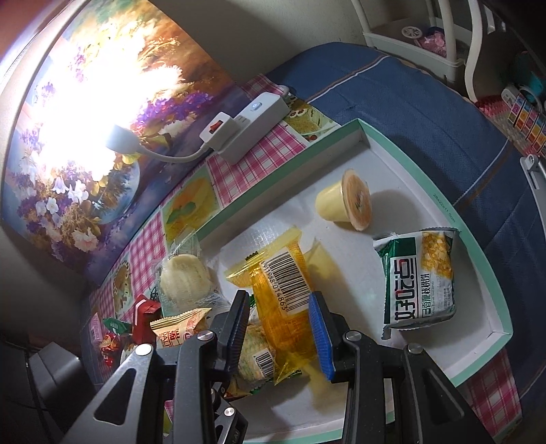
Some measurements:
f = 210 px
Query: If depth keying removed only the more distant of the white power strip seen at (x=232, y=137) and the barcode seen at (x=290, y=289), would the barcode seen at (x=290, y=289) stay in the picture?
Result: Yes
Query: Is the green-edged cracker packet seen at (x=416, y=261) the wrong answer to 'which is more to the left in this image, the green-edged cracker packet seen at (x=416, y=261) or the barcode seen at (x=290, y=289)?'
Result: Yes
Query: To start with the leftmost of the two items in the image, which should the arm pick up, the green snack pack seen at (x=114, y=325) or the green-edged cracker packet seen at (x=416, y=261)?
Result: The green snack pack
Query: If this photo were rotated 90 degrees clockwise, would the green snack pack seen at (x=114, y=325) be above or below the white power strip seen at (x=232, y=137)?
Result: Above
